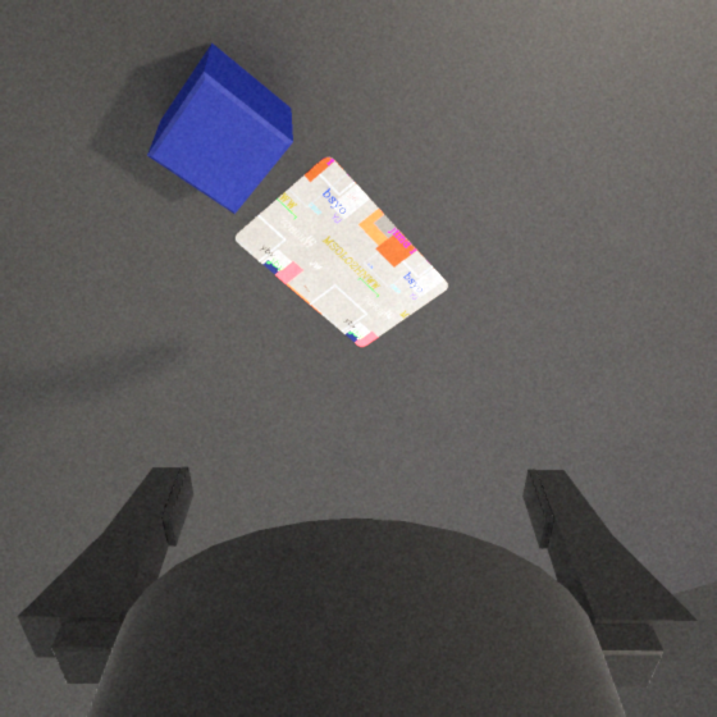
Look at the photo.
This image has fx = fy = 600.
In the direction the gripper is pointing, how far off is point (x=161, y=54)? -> Approx. 11.2 cm
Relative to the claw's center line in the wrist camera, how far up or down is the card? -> 0.9 cm up
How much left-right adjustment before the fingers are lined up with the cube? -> 4.3 cm left
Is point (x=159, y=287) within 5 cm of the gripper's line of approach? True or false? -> False
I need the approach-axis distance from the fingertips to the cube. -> Approx. 8.4 cm
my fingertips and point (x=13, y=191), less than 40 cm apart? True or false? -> True
